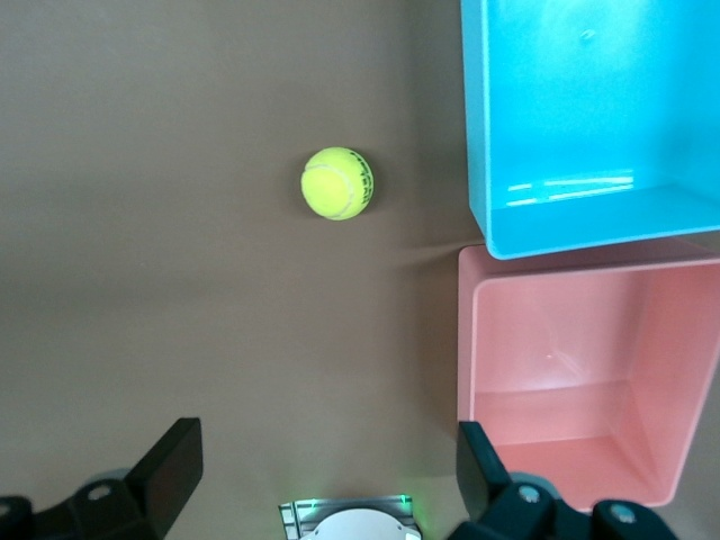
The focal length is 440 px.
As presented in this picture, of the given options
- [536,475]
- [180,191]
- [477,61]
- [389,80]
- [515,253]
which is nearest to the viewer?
[477,61]

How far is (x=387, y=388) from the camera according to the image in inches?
21.53

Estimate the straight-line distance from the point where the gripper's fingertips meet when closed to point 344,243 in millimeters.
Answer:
316

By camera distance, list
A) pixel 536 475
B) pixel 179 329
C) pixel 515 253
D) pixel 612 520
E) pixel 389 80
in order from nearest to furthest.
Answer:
pixel 612 520 → pixel 515 253 → pixel 389 80 → pixel 179 329 → pixel 536 475

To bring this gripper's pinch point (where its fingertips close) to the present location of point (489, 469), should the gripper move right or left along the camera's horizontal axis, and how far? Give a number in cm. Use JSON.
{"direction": "right", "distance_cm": 4.5}

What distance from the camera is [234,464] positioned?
23.31 inches

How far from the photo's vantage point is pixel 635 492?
514mm

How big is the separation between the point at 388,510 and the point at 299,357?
307mm

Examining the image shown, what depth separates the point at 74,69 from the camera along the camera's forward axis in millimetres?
390

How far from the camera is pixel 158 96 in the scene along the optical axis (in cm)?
40.1

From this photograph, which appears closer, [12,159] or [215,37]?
[215,37]

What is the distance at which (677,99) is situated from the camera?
415 millimetres

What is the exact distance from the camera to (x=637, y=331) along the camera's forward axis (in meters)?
0.523

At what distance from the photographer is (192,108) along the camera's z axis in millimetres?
407

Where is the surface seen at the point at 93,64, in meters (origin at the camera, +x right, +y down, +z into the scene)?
(-0.243, -0.187, 0.389)

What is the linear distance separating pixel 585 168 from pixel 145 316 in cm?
50.3

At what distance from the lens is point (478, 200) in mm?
382

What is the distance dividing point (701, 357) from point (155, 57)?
23.67 inches

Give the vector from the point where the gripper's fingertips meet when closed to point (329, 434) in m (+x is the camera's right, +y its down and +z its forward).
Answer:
(-0.034, 0.156, 0.412)

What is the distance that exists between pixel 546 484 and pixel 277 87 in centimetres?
54.6

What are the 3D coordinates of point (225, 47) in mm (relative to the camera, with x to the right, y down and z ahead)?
(-123, -201, 387)

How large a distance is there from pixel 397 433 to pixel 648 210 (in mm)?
392

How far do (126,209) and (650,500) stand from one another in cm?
66.7

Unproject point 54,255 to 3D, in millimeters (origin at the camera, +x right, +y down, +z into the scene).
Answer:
(-330, -17, 461)

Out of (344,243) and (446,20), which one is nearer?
(446,20)

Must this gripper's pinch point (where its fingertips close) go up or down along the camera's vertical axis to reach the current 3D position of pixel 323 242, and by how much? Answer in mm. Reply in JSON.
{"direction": "up", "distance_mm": 91}

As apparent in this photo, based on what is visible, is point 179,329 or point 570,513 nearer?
point 570,513
